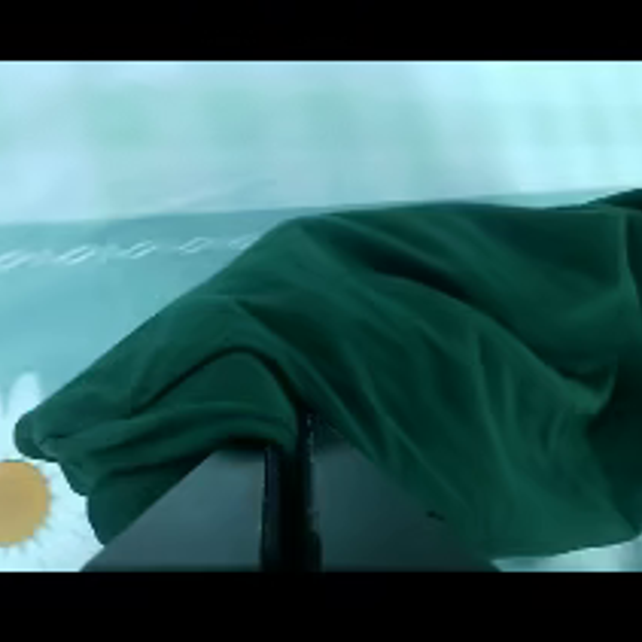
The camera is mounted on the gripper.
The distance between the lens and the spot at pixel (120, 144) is 423 mm.
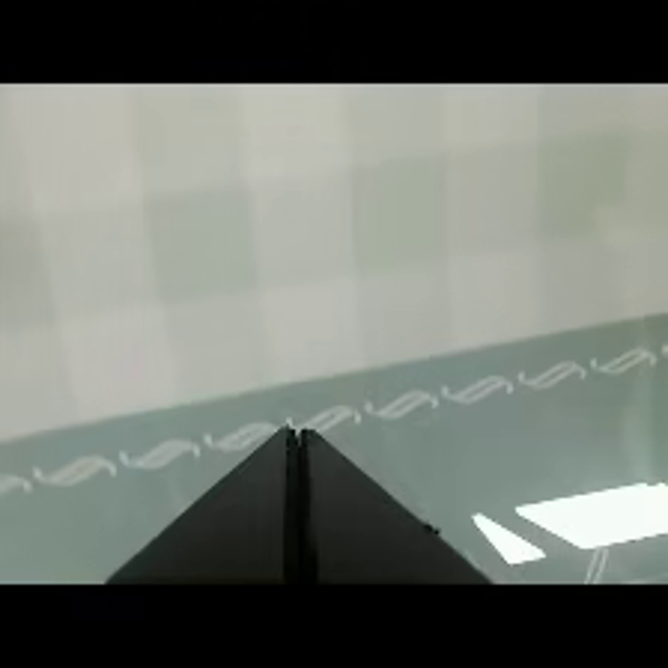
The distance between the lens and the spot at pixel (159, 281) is 277 mm.
